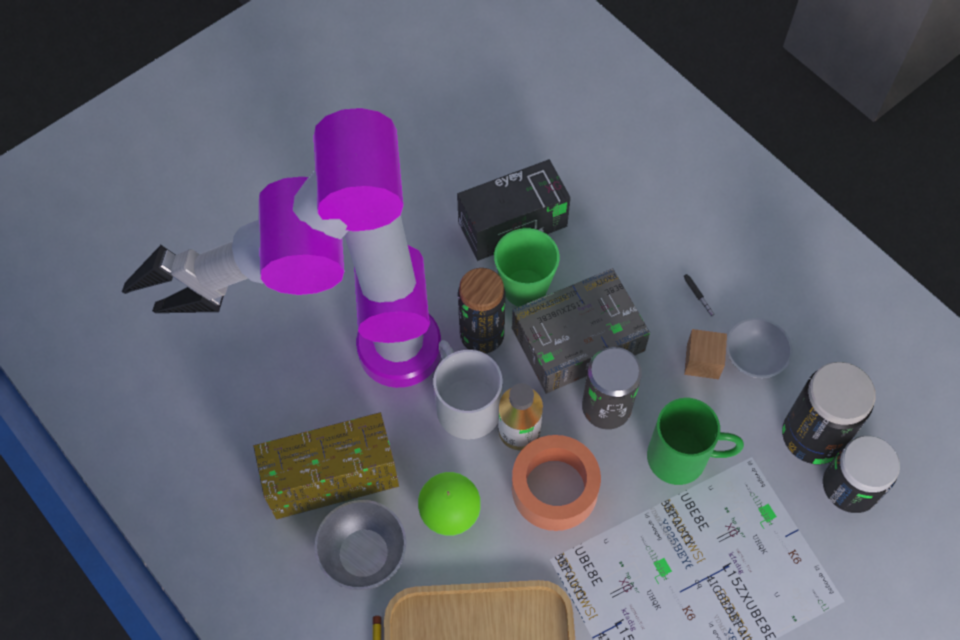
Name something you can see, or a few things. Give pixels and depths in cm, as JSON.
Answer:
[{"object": "box", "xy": [577, 328], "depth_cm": 158.2}, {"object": "bowl", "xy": [360, 545], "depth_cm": 151.2}]

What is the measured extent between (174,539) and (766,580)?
741 millimetres

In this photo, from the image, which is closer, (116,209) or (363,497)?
(363,497)

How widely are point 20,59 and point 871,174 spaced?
188.2cm

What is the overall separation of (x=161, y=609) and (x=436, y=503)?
1.138 feet

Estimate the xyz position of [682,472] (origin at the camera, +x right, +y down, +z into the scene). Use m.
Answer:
(0.252, 0.190, 1.504)

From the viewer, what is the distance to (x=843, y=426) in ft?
4.721

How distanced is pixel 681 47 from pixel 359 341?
1.413m

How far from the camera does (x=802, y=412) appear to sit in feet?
4.839

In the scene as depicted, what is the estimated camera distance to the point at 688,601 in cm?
148.2

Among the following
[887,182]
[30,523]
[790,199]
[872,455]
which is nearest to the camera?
[872,455]

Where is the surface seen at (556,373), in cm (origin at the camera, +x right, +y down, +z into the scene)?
(9.9, 6.9, 155.7)

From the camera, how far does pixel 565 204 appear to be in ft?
5.443

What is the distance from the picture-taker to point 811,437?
1.489 m

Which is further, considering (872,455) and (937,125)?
(937,125)

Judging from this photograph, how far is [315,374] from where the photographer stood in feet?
5.317

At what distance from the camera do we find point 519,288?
1.591m

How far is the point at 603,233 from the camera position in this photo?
1714 mm
